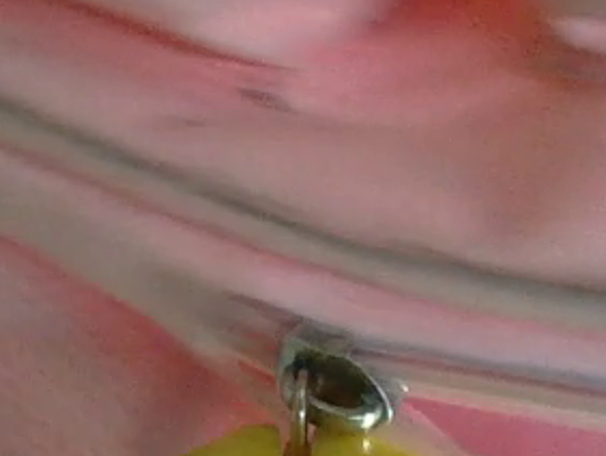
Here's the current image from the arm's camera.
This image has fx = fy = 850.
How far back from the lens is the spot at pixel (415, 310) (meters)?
The camera is 0.109 meters from the spot at pixel (415, 310).
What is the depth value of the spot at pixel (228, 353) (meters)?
Looks like 0.108 meters.
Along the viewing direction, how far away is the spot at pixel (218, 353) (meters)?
Looks like 0.109 meters.
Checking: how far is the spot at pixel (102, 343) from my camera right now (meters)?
Depth: 0.120 meters.
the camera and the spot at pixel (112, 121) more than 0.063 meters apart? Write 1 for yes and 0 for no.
1
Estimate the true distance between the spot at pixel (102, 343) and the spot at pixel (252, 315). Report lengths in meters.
Straight line: 0.025 meters.
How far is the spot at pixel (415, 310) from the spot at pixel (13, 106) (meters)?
That's roughly 0.064 meters.
